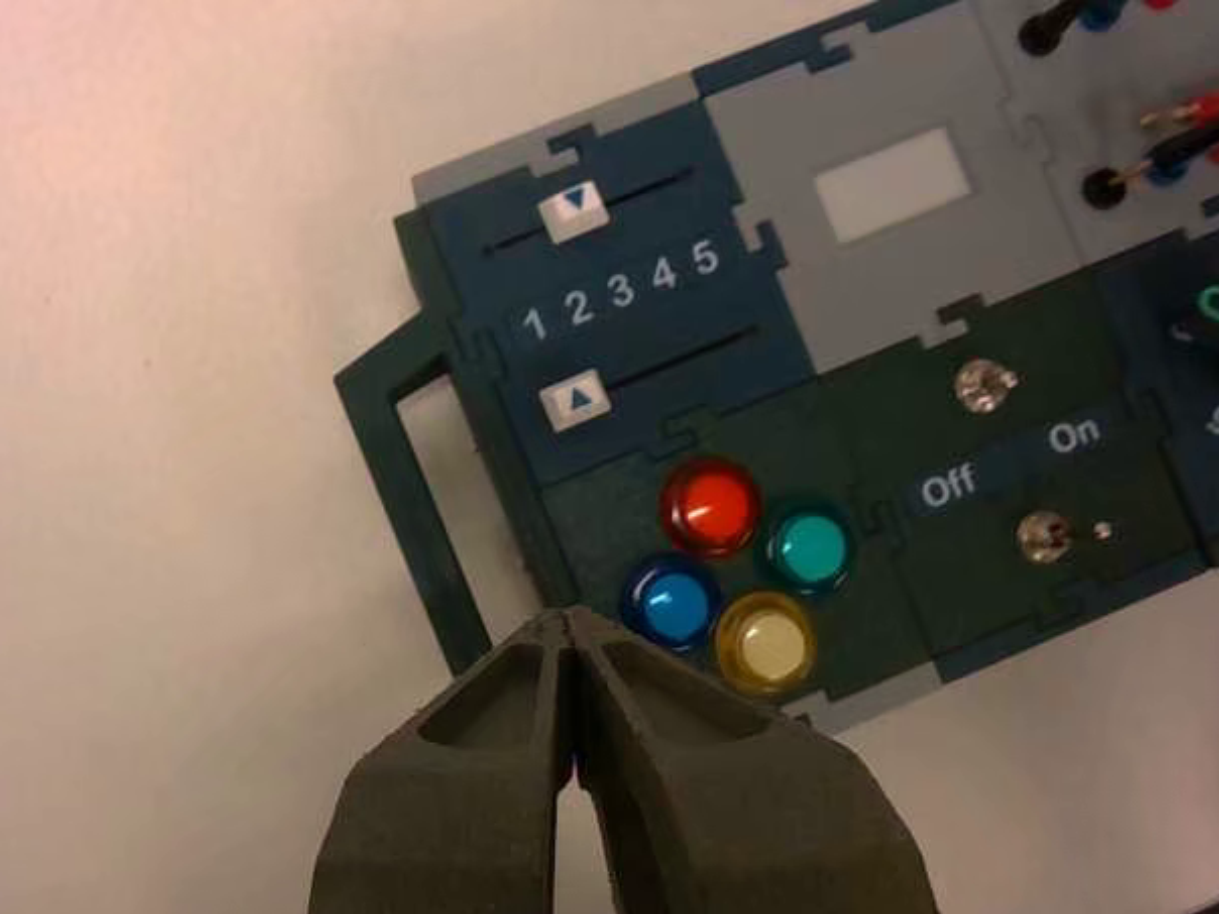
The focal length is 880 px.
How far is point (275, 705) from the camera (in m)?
0.357
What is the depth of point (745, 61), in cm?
28.5
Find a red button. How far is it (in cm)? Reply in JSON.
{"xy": [709, 503], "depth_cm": 27.3}
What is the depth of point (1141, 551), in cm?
28.5
